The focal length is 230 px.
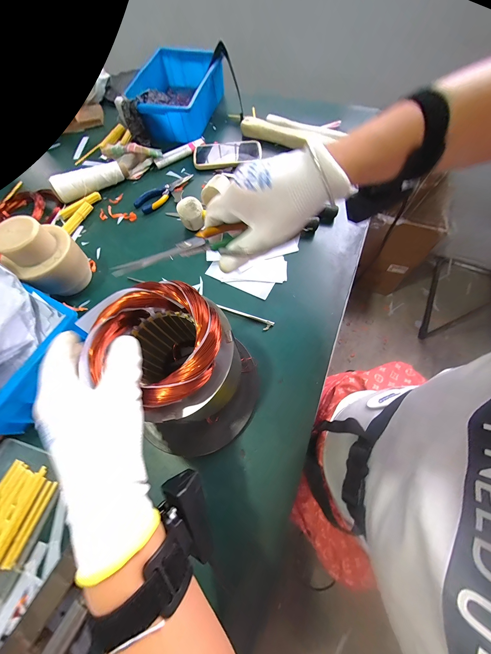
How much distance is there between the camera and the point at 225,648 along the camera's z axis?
181 millimetres

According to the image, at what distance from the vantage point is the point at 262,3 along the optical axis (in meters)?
0.57

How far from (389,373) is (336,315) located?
0.21 metres

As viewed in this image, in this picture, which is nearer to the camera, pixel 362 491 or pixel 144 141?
pixel 362 491

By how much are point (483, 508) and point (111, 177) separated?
2.606ft

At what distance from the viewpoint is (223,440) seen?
13.51 inches

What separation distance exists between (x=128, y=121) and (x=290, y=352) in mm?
703

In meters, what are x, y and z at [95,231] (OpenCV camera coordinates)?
(-0.337, -0.213, 0.521)

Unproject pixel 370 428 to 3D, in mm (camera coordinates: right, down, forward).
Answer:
(194, 158, 361)

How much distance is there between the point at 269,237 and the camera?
0.689 feet

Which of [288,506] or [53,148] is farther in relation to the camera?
[53,148]

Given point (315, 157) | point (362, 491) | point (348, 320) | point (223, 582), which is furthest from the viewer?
point (348, 320)

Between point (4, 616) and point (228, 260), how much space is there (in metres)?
0.50

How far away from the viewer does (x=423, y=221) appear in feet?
3.00

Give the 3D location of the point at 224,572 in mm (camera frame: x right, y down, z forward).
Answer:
(-25, 298, 283)

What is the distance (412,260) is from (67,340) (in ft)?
4.36

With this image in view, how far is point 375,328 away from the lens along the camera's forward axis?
1248mm

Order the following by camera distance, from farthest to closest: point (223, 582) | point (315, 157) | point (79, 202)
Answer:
point (79, 202)
point (223, 582)
point (315, 157)

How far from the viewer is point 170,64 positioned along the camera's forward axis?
2.258ft

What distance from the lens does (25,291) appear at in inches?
14.12

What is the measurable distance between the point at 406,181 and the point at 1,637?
26.63 inches

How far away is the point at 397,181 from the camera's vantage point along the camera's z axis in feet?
0.76

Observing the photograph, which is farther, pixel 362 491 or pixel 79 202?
pixel 79 202
